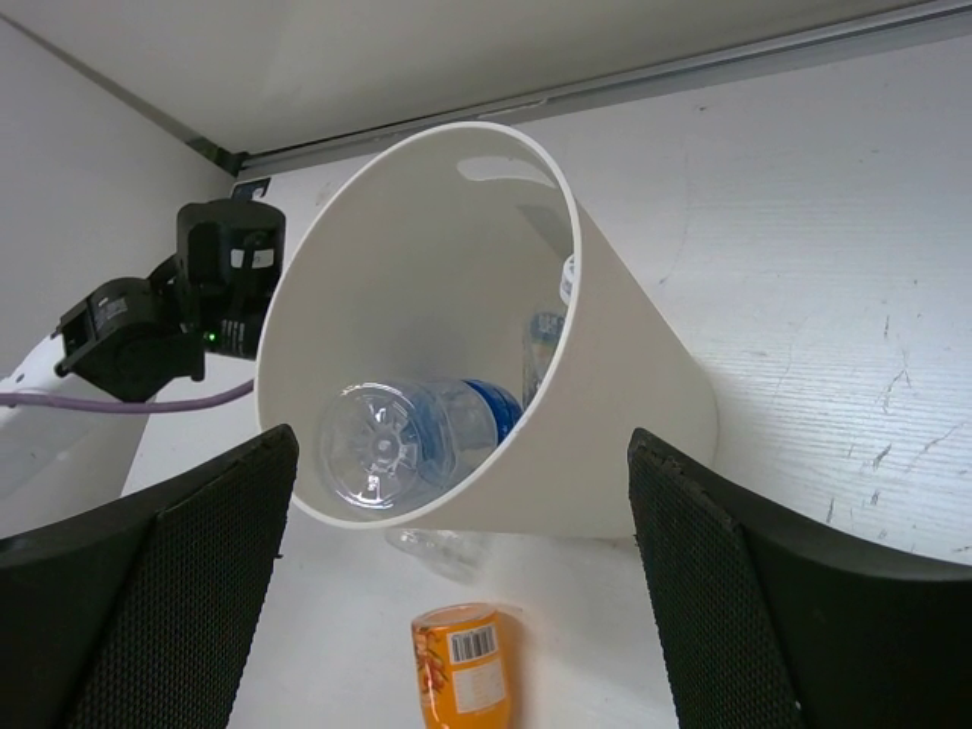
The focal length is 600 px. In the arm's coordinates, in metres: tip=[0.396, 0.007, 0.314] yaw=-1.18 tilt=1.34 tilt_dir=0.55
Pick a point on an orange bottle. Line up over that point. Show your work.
Orange bottle: at (463, 684)
Where the gripper would land: (745, 555)
Offset right in the image ~ -0.179 m
Offset up in the image ~ -0.078 m
Image right, in the arm's axes = (cos(yaw), sin(yaw)) = (cos(-1.18), sin(-1.18)) = (0.381, -0.925)
Image up, in the arm's axes = (-sin(yaw), cos(yaw)) = (0.925, 0.381)
Move = offset right * image right + offset up * image up = -0.179 * (0.381, -0.925) + (-0.078) * (0.925, 0.381) = (-0.140, 0.136) m
Goal = tip + move = (0.396, 0.007) + (-0.140, 0.136) = (0.256, 0.143) m
Distance to move = sqrt((-0.140)**2 + 0.136**2) = 0.195 m
Lined up already (within 0.02 m)? 0.195 >= 0.02, so no
